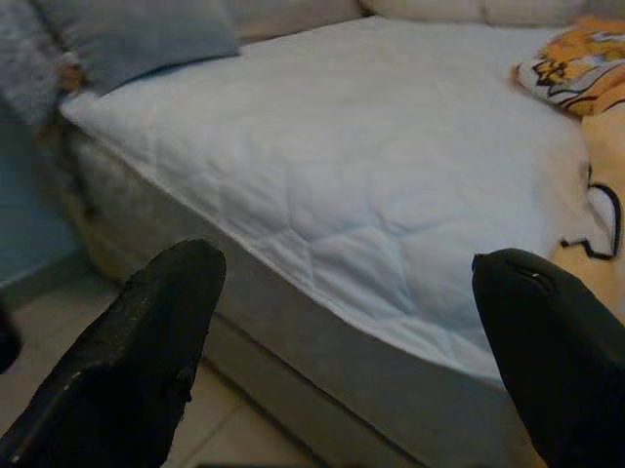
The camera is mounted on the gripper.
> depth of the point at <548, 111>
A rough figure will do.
The z-distance from the camera to the point at <548, 111> is 68 cm.
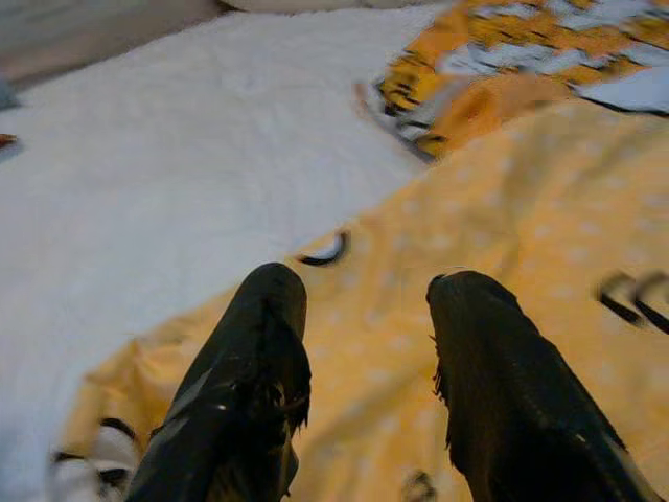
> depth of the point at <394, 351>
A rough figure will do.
The z-distance from the camera to the point at <394, 351> is 24 cm.
